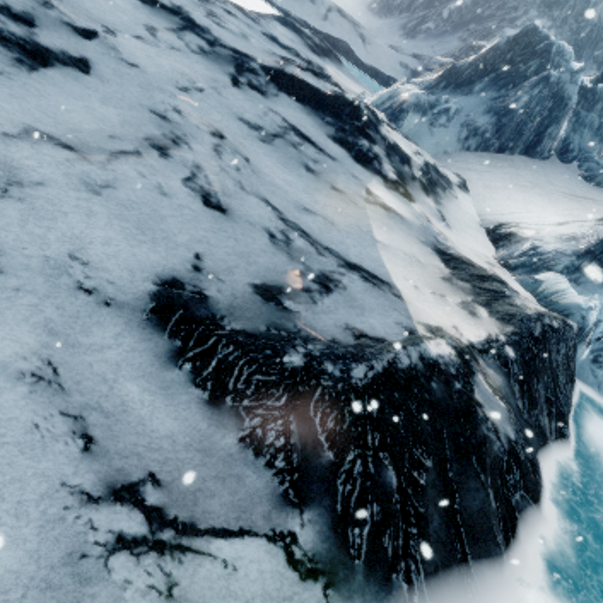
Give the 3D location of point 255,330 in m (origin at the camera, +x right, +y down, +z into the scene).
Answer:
(-0.51, 0.33, 6.29)

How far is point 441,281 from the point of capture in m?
11.5

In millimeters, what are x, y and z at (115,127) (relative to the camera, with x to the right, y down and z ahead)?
(-2979, -2819, 8980)

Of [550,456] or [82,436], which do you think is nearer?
[82,436]

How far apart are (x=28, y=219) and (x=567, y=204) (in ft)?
71.0

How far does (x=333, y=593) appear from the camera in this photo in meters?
4.72

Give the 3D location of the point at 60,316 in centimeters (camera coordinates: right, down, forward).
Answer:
(-228, 14, 535)

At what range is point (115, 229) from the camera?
6.71m

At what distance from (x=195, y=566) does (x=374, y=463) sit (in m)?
2.24

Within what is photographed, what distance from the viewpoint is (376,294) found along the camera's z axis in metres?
8.59

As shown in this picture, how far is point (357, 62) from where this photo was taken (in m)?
39.6

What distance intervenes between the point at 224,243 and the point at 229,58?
945cm

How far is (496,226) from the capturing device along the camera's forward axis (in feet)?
63.6

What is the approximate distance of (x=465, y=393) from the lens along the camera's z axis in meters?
7.71

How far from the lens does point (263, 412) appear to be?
218 inches

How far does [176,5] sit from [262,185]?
29.8ft

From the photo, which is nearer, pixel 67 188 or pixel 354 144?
pixel 67 188

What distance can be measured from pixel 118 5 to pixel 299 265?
33.7 ft

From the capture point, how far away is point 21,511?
3.77m

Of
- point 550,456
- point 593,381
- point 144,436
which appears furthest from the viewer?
point 593,381

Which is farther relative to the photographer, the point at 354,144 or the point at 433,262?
the point at 354,144

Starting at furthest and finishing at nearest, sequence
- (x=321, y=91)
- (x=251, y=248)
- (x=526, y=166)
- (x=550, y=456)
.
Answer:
(x=526, y=166) > (x=321, y=91) > (x=550, y=456) > (x=251, y=248)

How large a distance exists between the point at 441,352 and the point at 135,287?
432cm
